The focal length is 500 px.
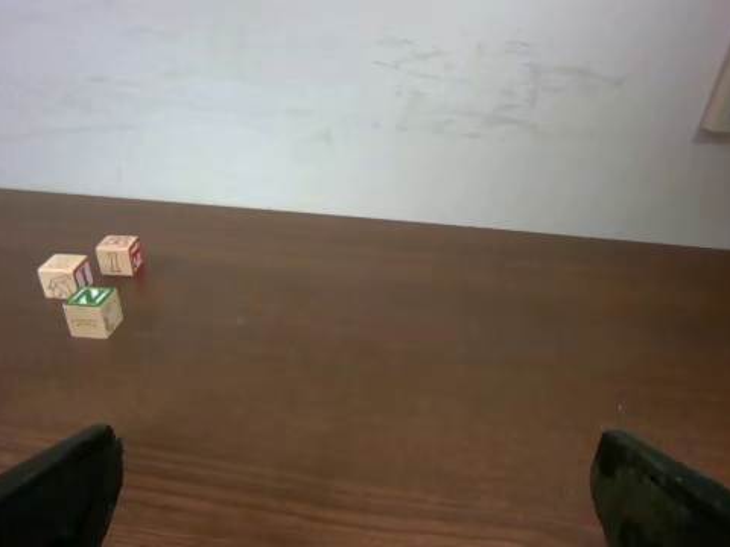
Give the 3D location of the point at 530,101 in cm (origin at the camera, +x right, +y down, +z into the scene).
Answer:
(18.4, -19.2, 55.1)

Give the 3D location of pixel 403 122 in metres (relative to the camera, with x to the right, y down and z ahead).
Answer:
(0.045, -0.175, 0.572)

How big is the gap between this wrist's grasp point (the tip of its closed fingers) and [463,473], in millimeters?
231

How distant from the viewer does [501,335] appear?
1.407 ft

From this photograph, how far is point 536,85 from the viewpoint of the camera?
0.543 meters

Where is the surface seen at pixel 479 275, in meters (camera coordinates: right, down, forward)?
(0.119, 0.002, 0.517)

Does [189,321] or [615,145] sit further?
[615,145]

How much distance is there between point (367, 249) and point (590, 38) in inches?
12.72

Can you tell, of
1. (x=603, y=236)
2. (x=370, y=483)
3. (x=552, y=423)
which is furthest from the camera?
(x=603, y=236)

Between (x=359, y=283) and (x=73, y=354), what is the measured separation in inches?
9.92

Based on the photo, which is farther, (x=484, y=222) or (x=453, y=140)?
(x=484, y=222)

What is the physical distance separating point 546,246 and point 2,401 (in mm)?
545

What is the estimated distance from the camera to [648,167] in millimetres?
578

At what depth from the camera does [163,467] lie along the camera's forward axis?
0.287m

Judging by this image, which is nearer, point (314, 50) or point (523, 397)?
point (523, 397)

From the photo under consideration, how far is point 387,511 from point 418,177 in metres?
0.416

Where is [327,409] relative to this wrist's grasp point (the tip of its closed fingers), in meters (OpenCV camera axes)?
(-0.023, 0.059, 0.244)

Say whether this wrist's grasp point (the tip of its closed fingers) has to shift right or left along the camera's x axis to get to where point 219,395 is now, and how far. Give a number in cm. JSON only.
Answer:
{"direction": "left", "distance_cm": 9.9}

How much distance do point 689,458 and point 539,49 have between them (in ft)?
1.354

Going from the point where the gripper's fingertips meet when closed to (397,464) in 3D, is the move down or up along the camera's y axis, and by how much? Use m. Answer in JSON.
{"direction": "down", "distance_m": 0.082}

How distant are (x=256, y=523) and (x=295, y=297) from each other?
0.740 feet

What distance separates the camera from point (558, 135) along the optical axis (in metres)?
0.568

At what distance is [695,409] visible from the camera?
1.194 feet

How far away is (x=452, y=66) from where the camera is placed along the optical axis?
53.9cm

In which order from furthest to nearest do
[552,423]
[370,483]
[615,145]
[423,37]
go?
[615,145] > [423,37] > [552,423] > [370,483]

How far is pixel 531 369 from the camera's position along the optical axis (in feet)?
1.280

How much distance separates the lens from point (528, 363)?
39.6cm
